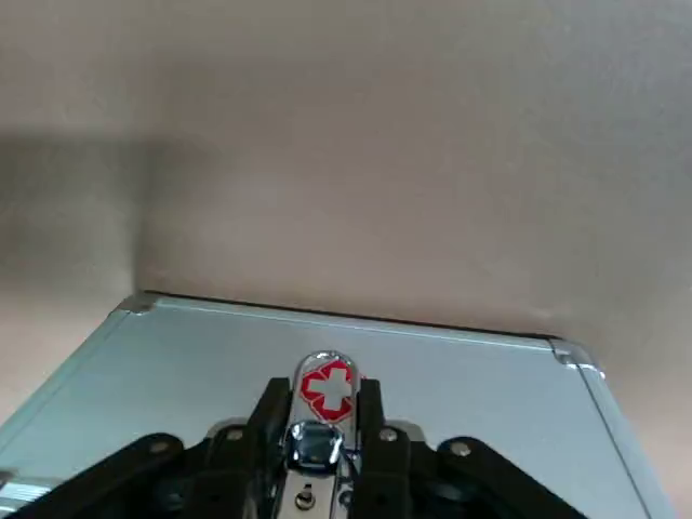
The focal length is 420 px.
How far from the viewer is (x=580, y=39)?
14.7 cm

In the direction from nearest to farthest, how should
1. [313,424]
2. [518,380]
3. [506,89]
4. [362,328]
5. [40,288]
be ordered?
[313,424] < [506,89] < [518,380] < [362,328] < [40,288]

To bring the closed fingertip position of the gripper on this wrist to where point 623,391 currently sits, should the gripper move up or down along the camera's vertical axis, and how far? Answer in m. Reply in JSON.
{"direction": "down", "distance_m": 0.020}

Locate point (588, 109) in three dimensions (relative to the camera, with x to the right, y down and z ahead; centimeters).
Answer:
(9.2, -6.0, 15.9)

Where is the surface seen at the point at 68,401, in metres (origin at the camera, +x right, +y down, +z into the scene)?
(-0.112, 0.055, 0.166)

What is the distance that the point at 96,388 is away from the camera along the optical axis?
0.172 m

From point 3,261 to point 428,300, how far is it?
0.783ft

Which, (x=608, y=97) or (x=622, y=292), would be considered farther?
(x=622, y=292)

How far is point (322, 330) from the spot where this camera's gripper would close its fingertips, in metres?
0.056

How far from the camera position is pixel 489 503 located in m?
0.087

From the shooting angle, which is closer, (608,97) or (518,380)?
(608,97)

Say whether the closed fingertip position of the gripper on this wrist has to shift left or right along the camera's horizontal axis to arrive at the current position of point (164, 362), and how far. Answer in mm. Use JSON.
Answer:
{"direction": "left", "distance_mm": 73}

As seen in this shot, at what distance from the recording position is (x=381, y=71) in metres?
0.161

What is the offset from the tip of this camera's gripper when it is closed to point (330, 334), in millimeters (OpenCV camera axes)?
(0, -17, 50)

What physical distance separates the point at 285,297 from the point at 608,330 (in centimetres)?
16.6

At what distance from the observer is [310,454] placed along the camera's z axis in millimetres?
133

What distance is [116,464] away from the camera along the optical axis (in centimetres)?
9.7

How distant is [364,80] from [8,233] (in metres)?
0.208

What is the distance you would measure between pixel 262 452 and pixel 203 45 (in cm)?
15.0

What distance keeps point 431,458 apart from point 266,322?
12.4 cm

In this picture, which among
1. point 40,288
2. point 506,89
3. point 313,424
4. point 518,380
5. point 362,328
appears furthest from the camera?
point 40,288

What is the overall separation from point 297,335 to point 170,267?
0.080m

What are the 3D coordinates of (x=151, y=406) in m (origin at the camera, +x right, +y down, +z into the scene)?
(-0.078, 0.056, 0.165)

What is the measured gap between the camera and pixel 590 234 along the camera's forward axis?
185 mm

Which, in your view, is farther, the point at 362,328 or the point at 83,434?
the point at 362,328

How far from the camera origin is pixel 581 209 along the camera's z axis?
18.0 centimetres

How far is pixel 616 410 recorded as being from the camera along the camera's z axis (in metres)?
0.175
